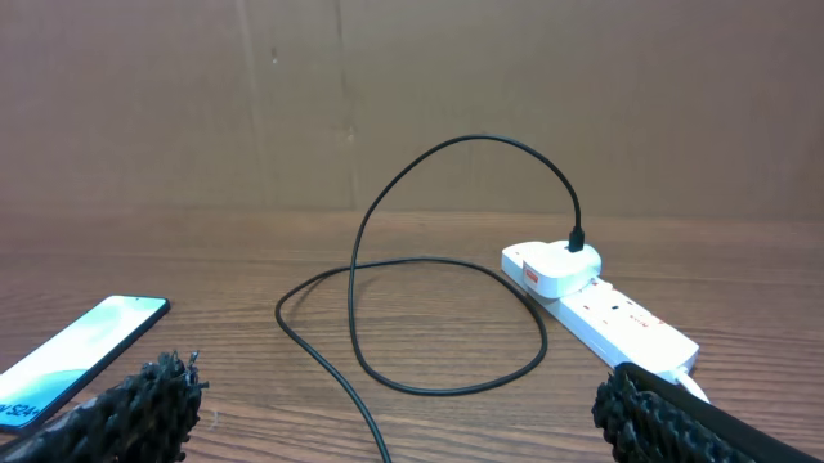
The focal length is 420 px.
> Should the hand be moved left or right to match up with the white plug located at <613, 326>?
Right
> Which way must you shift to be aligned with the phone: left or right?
Left
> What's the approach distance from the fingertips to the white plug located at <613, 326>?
0.210 m
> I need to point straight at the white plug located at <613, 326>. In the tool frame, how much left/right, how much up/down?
0.169 m to the right and 0.145 m down
